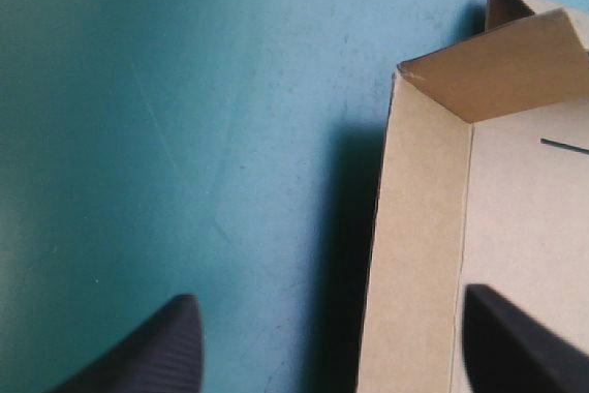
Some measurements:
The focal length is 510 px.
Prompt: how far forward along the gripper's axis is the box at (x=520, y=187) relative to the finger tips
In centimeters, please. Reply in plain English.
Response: Along where the gripper points, the separation between its tips and the box at (x=520, y=187) is 24.4 centimeters.

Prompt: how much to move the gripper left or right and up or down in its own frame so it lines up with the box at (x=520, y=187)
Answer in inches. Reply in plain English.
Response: To center the box at (x=520, y=187) on the tool axis, the gripper moves 5.5 inches to the right and 2.2 inches down.

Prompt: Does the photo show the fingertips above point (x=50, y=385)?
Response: Yes.

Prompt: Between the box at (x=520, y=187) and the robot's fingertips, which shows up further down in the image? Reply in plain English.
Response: The robot's fingertips are further down in the image.

